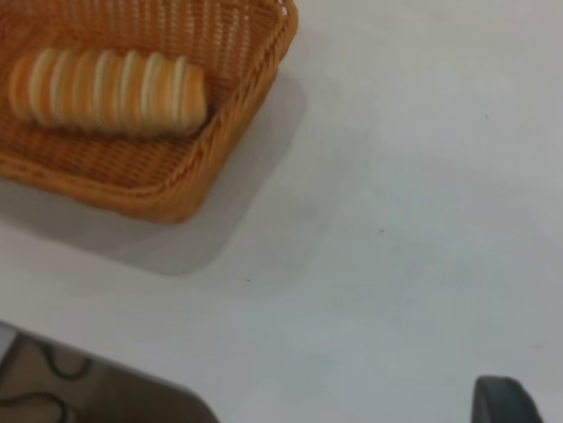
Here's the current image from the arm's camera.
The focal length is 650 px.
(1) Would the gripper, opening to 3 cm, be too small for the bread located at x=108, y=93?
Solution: Yep.
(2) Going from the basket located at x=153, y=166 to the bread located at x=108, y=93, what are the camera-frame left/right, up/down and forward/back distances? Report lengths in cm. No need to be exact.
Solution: 2 cm to the left, 4 cm up, 3 cm back.
